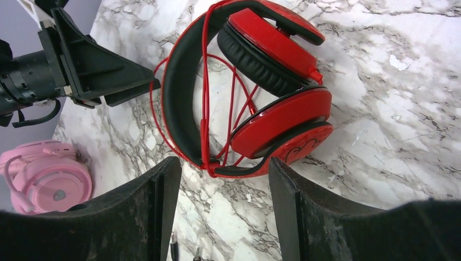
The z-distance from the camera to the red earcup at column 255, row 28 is 165 mm.
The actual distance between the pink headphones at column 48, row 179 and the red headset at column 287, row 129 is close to 376 mm.
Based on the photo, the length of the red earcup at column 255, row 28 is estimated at 82 mm.
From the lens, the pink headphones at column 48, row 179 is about 352 mm away.
